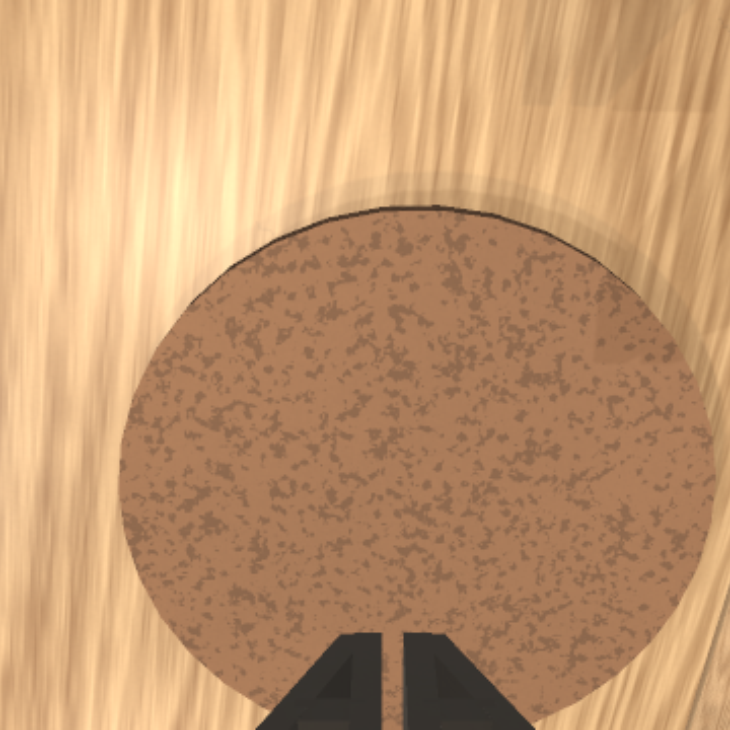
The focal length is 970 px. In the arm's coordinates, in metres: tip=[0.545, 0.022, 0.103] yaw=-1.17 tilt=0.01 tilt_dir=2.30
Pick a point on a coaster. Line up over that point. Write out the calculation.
Coaster: at (418, 459)
Going straight down, the gripper lands at: (391, 483)
Error right in the image ≈ 0.004 m
Error up in the image ≈ 0.005 m
Image right, in the arm's axes = (cos(yaw), sin(yaw)) = (cos(-1.17), sin(-1.17)) = (0.390, -0.921)
Image up, in the arm's axes = (-sin(yaw), cos(yaw)) = (0.921, 0.390)
Move = error right × image right + error up × image up = 0.004 × (0.390, -0.921) + 0.005 × (0.921, 0.390) = (0.006, -0.002) m
Target = tip + move = (0.545, 0.022) + (0.006, -0.002) = (0.551, 0.020) m
Distance to move = √(0.006² + (-0.002)²) = 0.006 m
Lined up already (within 0.02 m)? 0.006 < 0.02, so yes
